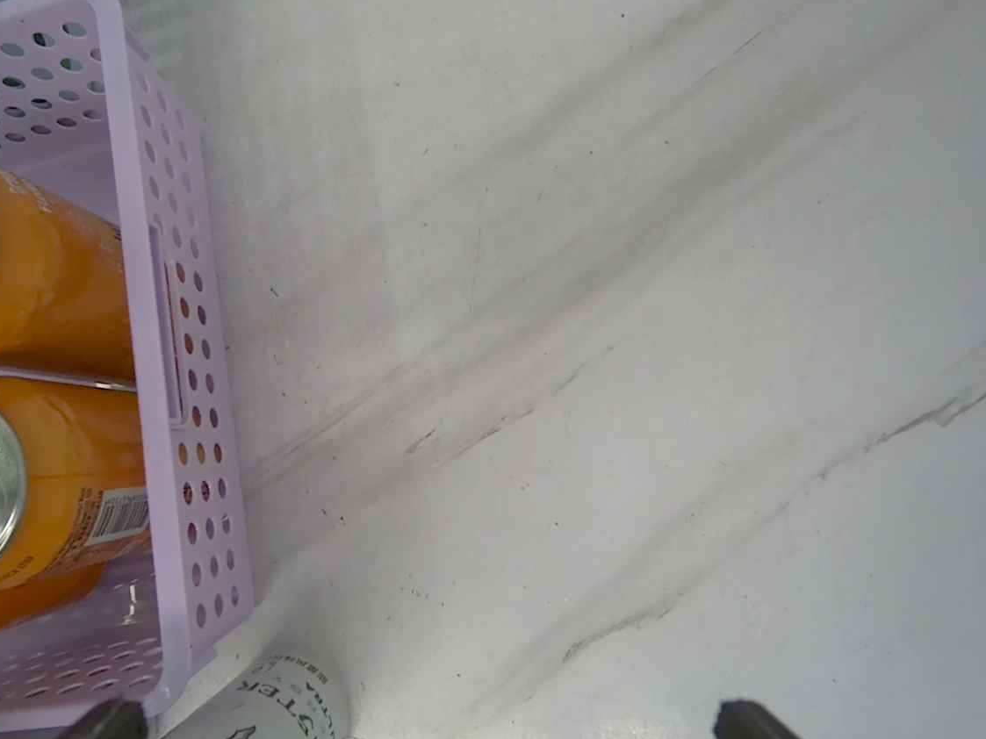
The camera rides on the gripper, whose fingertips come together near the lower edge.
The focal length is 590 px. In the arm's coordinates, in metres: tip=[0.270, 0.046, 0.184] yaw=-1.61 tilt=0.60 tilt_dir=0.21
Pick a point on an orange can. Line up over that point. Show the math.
Orange can: at (10, 497)
Where the gripper would land: (498, 566)
Offset right in the picture ~ -0.140 m
Offset up in the picture ~ 0.032 m
Picture right, in the arm's axes = (cos(yaw), sin(yaw)) = (cos(-1.61), sin(-1.61)) = (-0.039, -0.999)
Picture up, in the arm's axes = (-sin(yaw), cos(yaw)) = (0.999, -0.039)
Move = offset right * picture right + offset up * picture up = -0.140 * (-0.039, -0.999) + 0.032 * (0.999, -0.039) = (0.037, 0.139) m
New position = tip + move = (0.270, 0.046) + (0.037, 0.139) = (0.307, 0.185) m
Length of the move = sqrt(0.037**2 + 0.139**2) = 0.144 m
Already lined up (within 0.02 m)? 0.144 >= 0.02, so no
